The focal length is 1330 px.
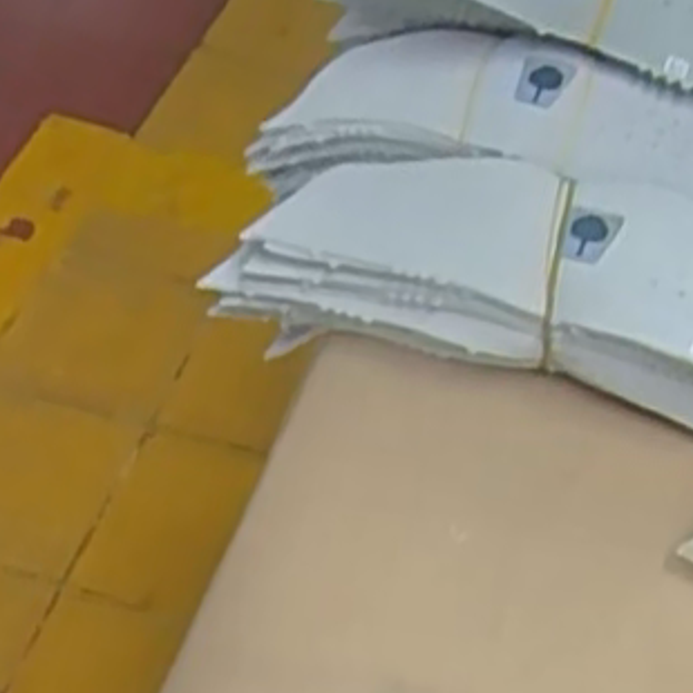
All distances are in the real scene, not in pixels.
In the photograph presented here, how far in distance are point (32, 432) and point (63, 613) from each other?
18.0 cm

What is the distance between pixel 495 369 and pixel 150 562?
0.850 metres

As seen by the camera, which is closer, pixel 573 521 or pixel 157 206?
pixel 573 521

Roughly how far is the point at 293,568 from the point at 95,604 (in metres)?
0.894

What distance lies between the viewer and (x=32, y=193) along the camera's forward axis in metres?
1.569

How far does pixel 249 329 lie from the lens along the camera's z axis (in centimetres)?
147.3

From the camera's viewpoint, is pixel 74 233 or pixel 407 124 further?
pixel 74 233

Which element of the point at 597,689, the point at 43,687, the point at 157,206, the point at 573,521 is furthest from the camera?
the point at 157,206

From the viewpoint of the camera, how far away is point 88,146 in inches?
61.79

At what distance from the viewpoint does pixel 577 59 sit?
44.5cm

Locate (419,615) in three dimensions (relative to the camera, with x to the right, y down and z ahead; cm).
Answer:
(2.0, 7.5, 36.6)

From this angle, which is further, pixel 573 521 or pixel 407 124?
pixel 407 124

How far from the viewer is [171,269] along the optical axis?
1.529m

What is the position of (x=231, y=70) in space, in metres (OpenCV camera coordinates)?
(-0.138, -0.336, 1.682)

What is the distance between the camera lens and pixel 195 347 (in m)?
1.493

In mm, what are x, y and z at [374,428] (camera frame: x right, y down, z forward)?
(9, 25, 411)

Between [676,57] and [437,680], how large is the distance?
0.215m

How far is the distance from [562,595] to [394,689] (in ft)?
0.186

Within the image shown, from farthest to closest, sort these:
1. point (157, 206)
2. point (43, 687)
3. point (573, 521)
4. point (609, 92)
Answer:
point (157, 206)
point (43, 687)
point (609, 92)
point (573, 521)

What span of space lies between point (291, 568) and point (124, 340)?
3.841 feet

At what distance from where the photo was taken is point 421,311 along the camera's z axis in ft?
1.347

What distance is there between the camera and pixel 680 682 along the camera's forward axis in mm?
350

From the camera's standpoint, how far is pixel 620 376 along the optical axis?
402 mm
